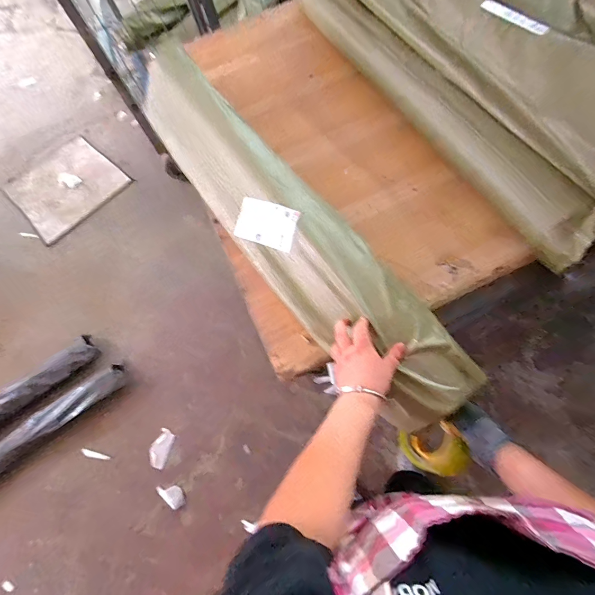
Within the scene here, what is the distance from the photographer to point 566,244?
0.509 meters

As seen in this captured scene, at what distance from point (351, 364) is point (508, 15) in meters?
0.632

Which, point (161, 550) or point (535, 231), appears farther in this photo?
point (161, 550)

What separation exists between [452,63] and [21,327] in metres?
2.020

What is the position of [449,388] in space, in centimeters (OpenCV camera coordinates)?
(20.7, 12.4, 43.6)

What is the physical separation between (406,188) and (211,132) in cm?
42.2

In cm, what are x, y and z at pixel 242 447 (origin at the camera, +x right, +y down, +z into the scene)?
(-21.2, 57.2, 122.6)

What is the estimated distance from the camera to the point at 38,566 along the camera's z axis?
1129mm

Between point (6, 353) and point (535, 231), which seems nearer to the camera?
point (535, 231)

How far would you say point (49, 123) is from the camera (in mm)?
2075

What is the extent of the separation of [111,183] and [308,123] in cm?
142.1

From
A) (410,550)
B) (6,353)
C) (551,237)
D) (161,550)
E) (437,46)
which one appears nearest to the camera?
(410,550)

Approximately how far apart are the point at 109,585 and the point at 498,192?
163.3 centimetres

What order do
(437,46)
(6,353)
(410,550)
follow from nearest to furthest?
(410,550) < (437,46) < (6,353)

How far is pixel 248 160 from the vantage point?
0.611 metres

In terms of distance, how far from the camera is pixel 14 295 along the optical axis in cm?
162.3

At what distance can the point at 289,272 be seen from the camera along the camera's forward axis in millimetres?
558

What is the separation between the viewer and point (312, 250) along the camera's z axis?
0.532m

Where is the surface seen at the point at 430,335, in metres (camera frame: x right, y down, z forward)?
(0.191, 0.055, 0.461)

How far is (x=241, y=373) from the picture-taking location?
4.259ft

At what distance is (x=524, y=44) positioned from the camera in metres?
0.529

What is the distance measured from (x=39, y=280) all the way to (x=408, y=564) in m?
2.035

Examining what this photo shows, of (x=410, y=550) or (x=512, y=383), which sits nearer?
(x=410, y=550)
